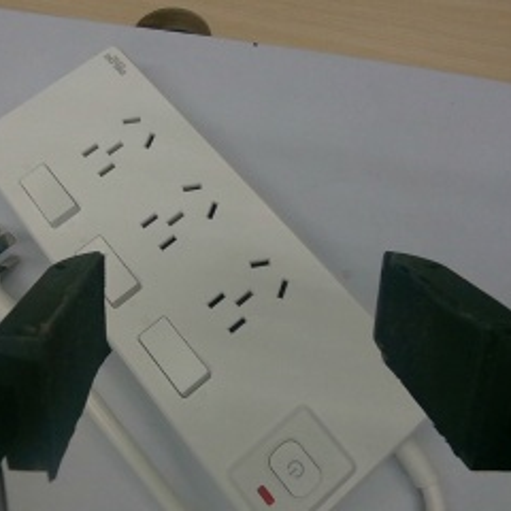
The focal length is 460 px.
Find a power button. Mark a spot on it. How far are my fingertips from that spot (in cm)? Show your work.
Where the fingertips would meet: at (235, 290), depth ≈ 11.2 cm
Power button: at (292, 465), depth ≈ 16.1 cm
Forward = object depth - fingertip depth = 16.1 - 11.2 = 4.9 cm
Right of the fingertips ≈ 2.4 cm
Down from the fingertips ≈ 6.5 cm
Straight-line distance = √(forward² + right² + down²) = √(4.9² + 2.4² + 6.5²) = 8.5 cm
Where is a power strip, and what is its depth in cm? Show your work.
Location: (241, 343)
Opposite edges: (57, 83), (353, 484)
Apparent size = √((353 - 57)² + (484 - 83)²) = 498 px
Actual size ≈ 20.9 cm
Depth = focal length · actual size / apparent size = 460 · 20.9 / 498 = 19.3 cm
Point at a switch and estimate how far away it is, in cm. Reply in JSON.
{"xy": [47, 194], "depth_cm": 19.8}
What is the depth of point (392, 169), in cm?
22.4
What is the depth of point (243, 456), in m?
0.164
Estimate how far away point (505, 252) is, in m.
0.210
